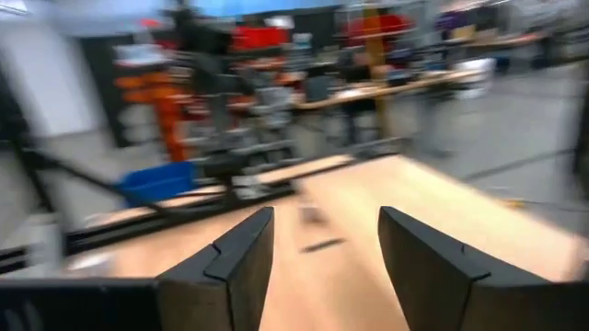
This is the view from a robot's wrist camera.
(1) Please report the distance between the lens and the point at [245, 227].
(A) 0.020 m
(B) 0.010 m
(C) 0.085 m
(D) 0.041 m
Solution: (C) 0.085 m
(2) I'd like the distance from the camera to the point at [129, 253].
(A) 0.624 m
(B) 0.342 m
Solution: (A) 0.624 m
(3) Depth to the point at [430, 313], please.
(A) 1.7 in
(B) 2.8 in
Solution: (B) 2.8 in
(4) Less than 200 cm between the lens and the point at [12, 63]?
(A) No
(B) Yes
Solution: (A) No
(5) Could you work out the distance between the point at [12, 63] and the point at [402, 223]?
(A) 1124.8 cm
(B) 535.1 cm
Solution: (B) 535.1 cm
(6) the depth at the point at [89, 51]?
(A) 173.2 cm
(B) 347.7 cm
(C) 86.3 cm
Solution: (B) 347.7 cm
